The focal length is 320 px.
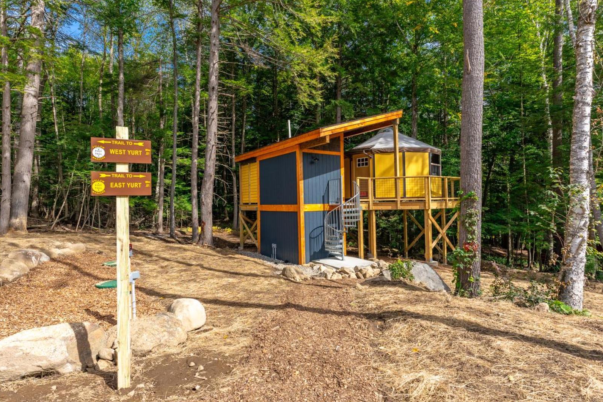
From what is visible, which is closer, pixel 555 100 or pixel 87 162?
pixel 555 100

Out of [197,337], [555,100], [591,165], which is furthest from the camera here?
[555,100]

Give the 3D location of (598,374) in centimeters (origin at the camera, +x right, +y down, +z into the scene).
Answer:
(252, 147, 286)

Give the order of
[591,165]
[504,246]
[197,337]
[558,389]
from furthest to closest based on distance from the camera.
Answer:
[504,246] > [591,165] > [197,337] > [558,389]

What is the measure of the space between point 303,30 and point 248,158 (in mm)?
10140

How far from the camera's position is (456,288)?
221 inches

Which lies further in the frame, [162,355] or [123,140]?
[162,355]

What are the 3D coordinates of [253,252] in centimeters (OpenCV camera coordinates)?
(-199, 207, 1312)

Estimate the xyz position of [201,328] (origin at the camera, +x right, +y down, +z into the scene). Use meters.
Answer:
(-1.41, 1.79, 4.52)

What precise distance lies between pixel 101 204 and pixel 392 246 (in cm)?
1554

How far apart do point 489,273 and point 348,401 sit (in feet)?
30.0

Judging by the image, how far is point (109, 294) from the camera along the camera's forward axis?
5578 millimetres

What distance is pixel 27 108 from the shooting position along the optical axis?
9.95 m

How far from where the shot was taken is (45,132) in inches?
744

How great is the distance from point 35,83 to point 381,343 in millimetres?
12768

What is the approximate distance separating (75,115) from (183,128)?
6172 millimetres

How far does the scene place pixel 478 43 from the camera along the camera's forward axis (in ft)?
17.6

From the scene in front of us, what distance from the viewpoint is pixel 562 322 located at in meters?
4.25

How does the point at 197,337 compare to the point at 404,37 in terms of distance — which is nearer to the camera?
the point at 197,337

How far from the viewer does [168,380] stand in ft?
10.5

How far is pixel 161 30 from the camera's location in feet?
51.5

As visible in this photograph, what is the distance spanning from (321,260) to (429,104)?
13.6 metres

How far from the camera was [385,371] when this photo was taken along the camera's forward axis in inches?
123
